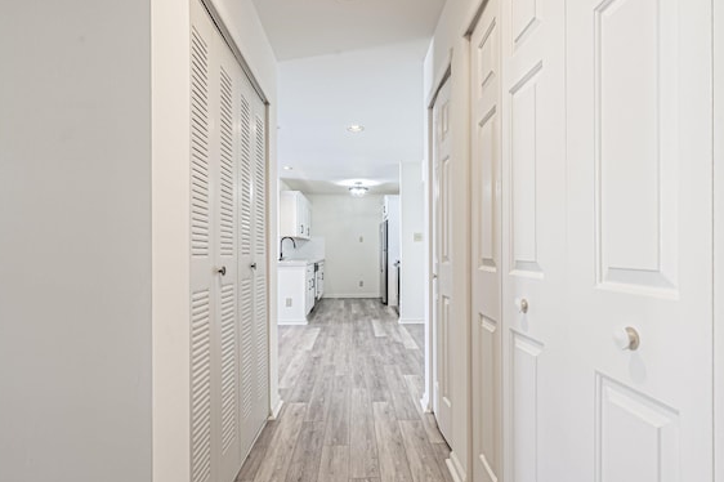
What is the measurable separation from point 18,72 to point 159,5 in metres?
0.39

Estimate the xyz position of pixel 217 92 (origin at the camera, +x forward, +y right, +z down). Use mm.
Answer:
(1737, -584, -599)

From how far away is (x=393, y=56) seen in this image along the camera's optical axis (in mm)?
2895

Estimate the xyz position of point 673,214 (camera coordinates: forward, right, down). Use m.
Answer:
(0.67, 0.49, -0.04)

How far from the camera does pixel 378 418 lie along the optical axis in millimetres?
2696

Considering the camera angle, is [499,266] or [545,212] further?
[499,266]

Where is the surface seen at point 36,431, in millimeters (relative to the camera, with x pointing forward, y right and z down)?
(1086, -829, 485)

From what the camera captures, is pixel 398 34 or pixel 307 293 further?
pixel 307 293

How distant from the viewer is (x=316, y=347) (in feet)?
15.7

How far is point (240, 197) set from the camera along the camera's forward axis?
6.74ft

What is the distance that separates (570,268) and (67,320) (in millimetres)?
1244

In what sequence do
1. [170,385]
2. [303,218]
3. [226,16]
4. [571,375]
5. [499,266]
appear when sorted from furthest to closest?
[303,218] > [226,16] > [499,266] > [170,385] > [571,375]

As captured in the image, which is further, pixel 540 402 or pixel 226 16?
pixel 226 16

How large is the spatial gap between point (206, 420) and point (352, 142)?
13.3 feet

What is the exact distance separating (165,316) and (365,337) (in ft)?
14.3

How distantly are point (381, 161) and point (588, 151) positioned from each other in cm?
541

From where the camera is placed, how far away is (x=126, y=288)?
1.09 m

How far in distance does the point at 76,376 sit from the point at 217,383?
646 mm

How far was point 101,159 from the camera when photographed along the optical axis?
1.10 m

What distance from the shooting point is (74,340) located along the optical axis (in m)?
1.09

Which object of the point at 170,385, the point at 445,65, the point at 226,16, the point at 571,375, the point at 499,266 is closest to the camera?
the point at 571,375

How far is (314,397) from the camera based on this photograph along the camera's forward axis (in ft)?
10.2

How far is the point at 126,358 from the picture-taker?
109cm
